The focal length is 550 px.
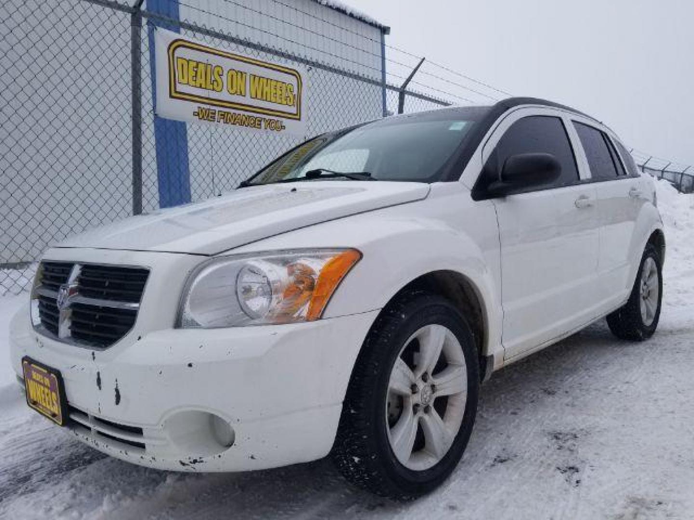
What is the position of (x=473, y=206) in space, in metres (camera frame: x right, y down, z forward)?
(0.53, -0.23, 2.32)

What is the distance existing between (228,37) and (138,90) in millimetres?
1043

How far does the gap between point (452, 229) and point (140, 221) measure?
1256 mm

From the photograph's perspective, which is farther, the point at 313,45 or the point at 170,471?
the point at 313,45

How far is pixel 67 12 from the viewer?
18.4 feet

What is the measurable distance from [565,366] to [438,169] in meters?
1.82

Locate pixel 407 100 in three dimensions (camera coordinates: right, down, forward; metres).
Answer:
(0.73, -1.93, 6.66)

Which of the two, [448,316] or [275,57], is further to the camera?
[275,57]

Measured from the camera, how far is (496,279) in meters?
2.35

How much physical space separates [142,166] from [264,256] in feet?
16.5

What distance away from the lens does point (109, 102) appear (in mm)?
6051

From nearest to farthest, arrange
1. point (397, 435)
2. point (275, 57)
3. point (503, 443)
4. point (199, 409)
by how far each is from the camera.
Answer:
point (199, 409) < point (397, 435) < point (503, 443) < point (275, 57)

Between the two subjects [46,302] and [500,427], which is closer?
[46,302]

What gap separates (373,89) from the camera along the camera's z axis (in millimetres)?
8328

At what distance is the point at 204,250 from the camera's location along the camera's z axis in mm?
1670

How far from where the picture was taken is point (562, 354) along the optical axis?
3744 millimetres

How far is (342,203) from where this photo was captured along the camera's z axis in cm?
199

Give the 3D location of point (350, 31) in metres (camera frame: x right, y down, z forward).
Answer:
(0.06, -3.60, 8.63)

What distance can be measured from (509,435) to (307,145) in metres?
2.05

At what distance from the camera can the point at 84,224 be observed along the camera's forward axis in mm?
5945

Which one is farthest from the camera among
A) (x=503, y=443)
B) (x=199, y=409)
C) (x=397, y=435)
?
(x=503, y=443)

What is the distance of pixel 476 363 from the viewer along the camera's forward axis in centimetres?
218

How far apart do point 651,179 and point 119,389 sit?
4181 mm
